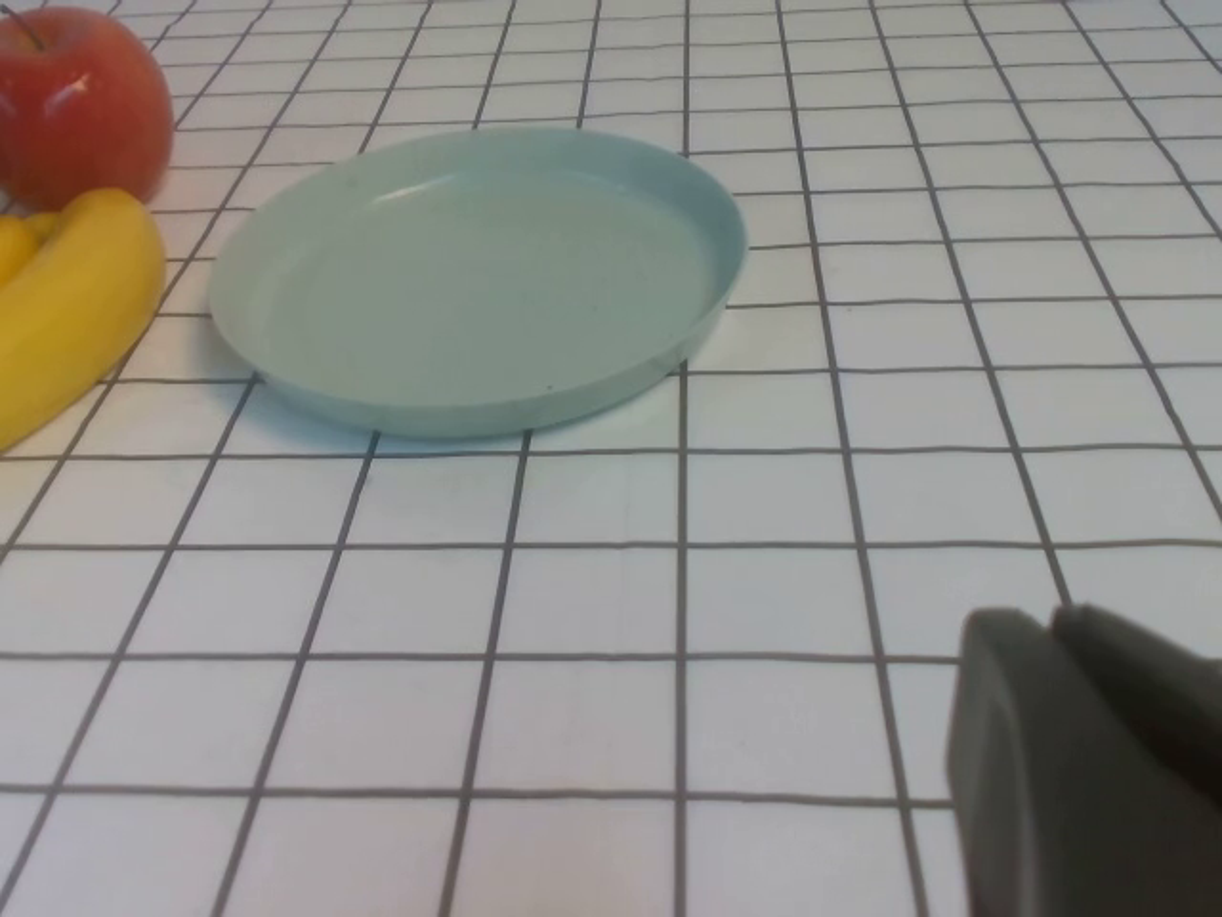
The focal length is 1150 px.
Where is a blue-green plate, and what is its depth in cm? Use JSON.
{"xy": [480, 268], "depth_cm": 42.8}
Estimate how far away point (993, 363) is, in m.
0.37
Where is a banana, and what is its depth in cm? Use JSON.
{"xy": [67, 308], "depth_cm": 36.7}
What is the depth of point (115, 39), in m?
0.44
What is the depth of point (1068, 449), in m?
0.34
